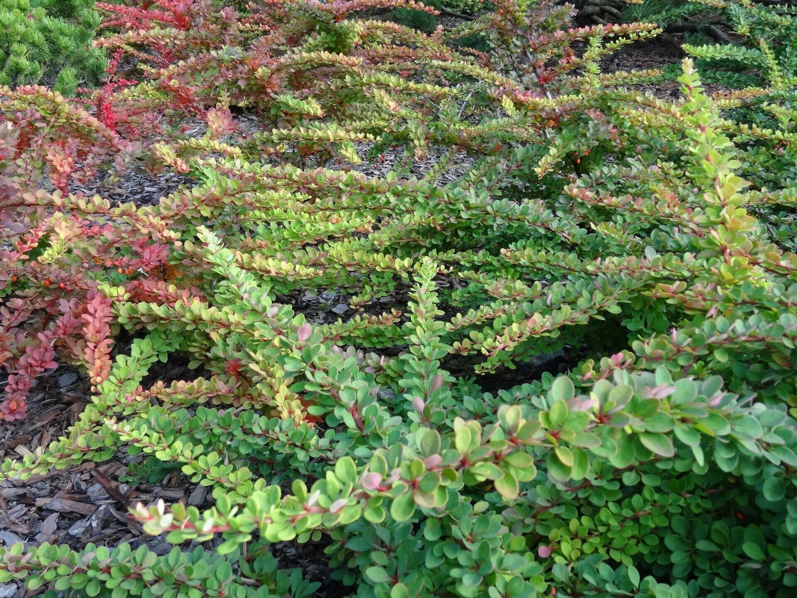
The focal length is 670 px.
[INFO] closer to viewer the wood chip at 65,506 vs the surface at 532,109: The wood chip at 65,506
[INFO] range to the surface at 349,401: 0.498 m
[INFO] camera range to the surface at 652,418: 0.384 m
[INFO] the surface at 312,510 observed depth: 0.368 m
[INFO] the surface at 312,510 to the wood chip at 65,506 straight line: 0.449 m
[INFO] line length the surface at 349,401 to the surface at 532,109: 0.590 m
